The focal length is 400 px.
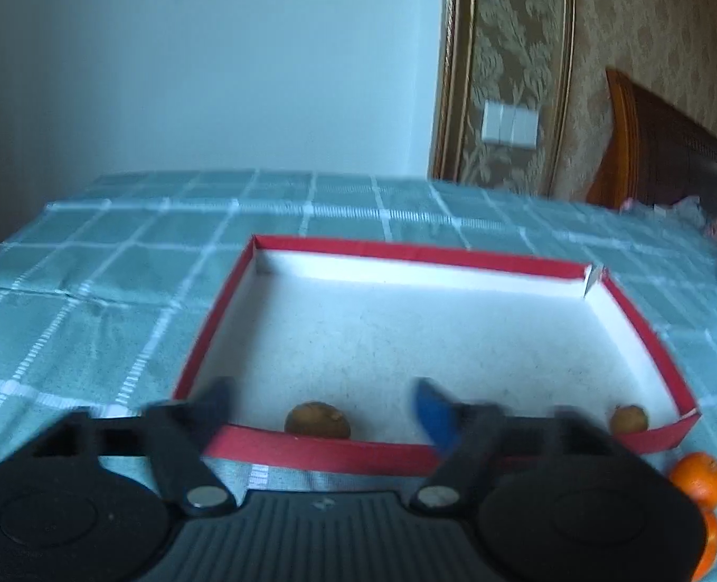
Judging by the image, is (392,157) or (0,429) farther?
(392,157)

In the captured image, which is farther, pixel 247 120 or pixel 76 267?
pixel 247 120

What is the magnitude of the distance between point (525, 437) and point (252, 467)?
0.134 m

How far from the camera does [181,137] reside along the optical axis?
68.7cm

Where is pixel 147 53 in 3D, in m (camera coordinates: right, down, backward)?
(-0.394, -0.462, -0.575)

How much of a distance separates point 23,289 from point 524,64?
99.6 centimetres

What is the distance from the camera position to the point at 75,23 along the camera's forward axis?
1.575 feet

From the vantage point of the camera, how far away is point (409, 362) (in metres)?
0.243

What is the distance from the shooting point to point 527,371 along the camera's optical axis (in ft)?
0.811

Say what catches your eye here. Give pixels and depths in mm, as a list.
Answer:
- table [71,323]: 234 mm
- red box [313,452]: 157 mm
- larger brown fruit [317,419]: 169 mm
- smaller brown fruit [629,419]: 183 mm

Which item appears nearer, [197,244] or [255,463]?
[255,463]

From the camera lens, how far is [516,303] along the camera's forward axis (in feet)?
1.026

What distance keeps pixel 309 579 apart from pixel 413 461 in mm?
125

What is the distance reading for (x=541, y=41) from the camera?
727 mm

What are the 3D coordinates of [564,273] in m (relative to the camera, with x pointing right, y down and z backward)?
(0.190, -0.016, -0.326)

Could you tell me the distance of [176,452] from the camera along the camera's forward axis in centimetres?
7.2

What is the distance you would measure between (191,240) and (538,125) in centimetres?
85.6

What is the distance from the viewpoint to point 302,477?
0.170 meters
